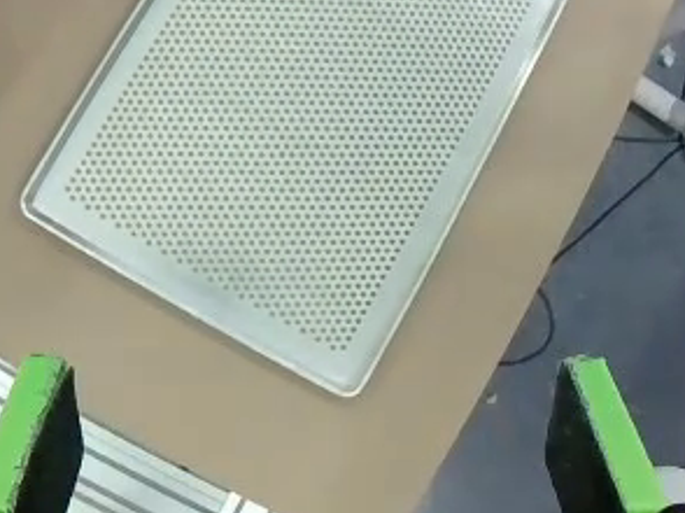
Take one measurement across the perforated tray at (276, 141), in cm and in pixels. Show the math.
True size ≈ 30.5 cm
Opposite edges: (142, 1), (464, 194)
Size in pixels = sqrt((464 - 142)^2 + (194 - 1)^2) = 375 px
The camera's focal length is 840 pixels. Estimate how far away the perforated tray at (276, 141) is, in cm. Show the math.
Distance = focal length * true size / size in pixels = 840 * 30.5 / 375 = 68.3 cm
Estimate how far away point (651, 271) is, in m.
1.621
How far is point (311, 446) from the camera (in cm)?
64.8
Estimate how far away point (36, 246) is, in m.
0.636
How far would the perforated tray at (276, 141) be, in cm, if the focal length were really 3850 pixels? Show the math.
Distance = focal length * true size / size in pixels = 3850 * 30.5 / 375 = 313.1 cm
